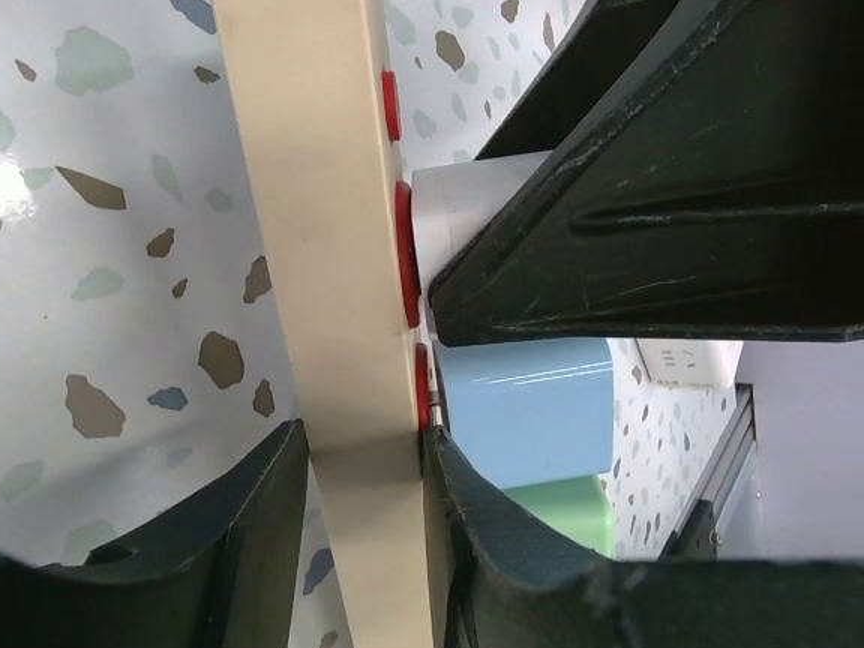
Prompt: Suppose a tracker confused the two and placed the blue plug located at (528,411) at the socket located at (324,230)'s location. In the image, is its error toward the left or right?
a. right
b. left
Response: b

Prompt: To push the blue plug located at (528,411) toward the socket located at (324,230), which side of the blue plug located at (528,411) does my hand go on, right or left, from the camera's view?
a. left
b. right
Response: b

